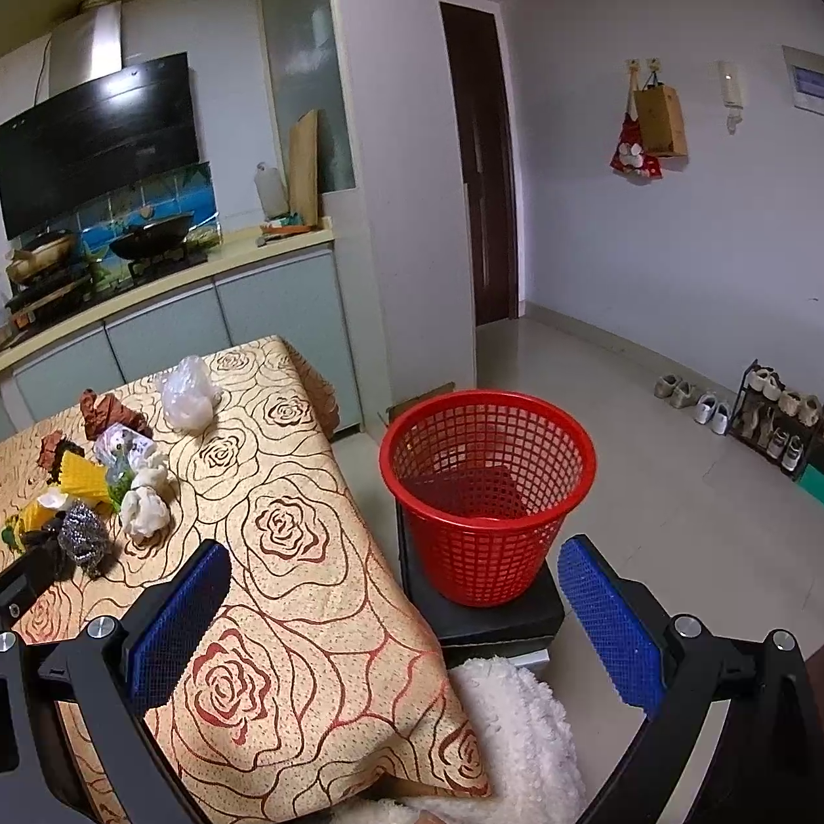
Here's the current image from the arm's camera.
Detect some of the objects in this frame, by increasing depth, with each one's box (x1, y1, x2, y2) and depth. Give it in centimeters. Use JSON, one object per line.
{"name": "white crumpled plastic bag", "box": [119, 487, 171, 541], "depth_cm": 29.3}
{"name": "brown crumpled plastic bag", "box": [79, 389, 153, 441], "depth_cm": 41.1}
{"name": "white crumpled plastic bag", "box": [158, 356, 220, 433], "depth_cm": 41.3}
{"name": "red plastic basket", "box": [380, 390, 596, 607], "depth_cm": 49.7}
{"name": "black wok", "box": [110, 213, 194, 261], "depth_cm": 100.9}
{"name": "wooden cutting board", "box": [289, 110, 319, 228], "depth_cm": 109.4}
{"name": "shoe", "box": [711, 402, 731, 436], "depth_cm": 126.5}
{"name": "shoe", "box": [694, 392, 718, 425], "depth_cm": 131.7}
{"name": "shoe", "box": [670, 380, 699, 409], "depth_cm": 142.9}
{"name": "shoe", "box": [654, 374, 681, 399], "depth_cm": 149.2}

